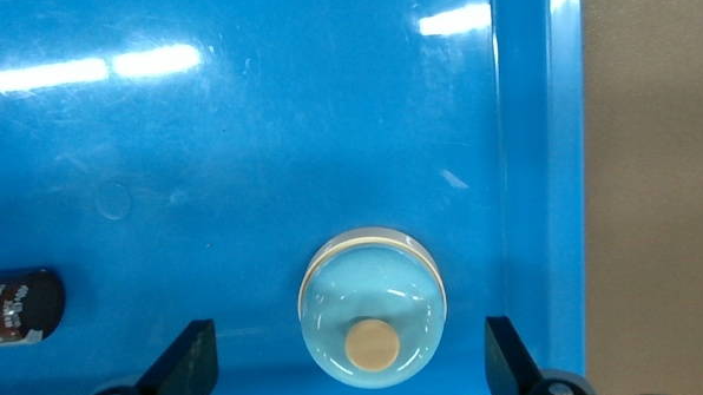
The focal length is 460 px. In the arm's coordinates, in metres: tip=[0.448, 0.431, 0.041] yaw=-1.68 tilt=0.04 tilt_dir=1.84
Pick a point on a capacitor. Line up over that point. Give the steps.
Capacitor: pixel (32, 294)
Where the gripper would land: (352, 314)
Gap right in the image ≈ -0.134 m
Gap up in the image ≈ 0.003 m
Image right, in the arm's axes = (cos(yaw), sin(yaw)) = (cos(-1.68), sin(-1.68)) = (-0.109, -0.994)
Image up, in the arm's axes = (-sin(yaw), cos(yaw)) = (0.994, -0.109)
Move = gap right × image right + gap up × image up = -0.134 × (-0.109, -0.994) + 0.003 × (0.994, -0.109) = (0.018, 0.133) m
Goal = tip + move = (0.448, 0.431) + (0.018, 0.133) = (0.466, 0.564) m
Distance to move = √(0.018² + 0.133²) = 0.134 m
Lined up before moving (within 0.02 m)? 0.134 ≥ 0.02, so no
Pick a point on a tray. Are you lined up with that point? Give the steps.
Tray: pixel (257, 66)
Where the gripper would land: (352, 314)
Gap right in the image ≈ -0.041 m
Gap up in the image ≈ 0.095 m
Image right, in the arm's axes = (cos(yaw), sin(yaw)) = (cos(-1.68), sin(-1.68)) = (-0.109, -0.994)
Image up, in the arm's axes = (-sin(yaw), cos(yaw)) = (0.994, -0.109)
Move = gap right × image right + gap up × image up = -0.041 × (-0.109, -0.994) + 0.095 × (0.994, -0.109) = (0.099, 0.030) m
Goal = tip + move = (0.448, 0.431) + (0.099, 0.030) = (0.547, 0.461) m
Distance to move = √(0.099² + 0.030²) = 0.103 m
Lined up (within 0.02 m)? 0.103 ≥ 0.02, so no
